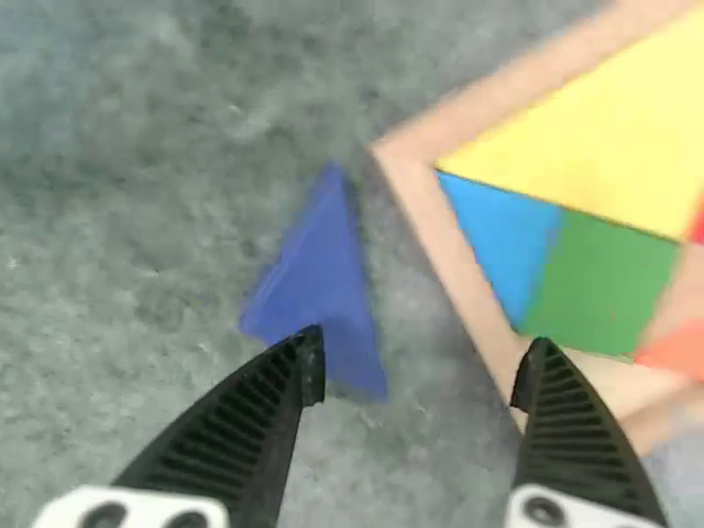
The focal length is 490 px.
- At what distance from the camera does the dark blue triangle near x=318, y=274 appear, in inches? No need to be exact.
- ~5 inches
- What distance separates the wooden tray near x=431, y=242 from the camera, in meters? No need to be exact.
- ~0.13 meters
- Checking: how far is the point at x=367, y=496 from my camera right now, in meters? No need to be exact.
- ~0.16 meters
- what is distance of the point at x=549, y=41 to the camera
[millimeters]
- ~123 millimeters
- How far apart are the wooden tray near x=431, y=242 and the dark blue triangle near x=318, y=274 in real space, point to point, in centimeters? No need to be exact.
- ~3 centimeters
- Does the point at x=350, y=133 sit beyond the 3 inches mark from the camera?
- yes
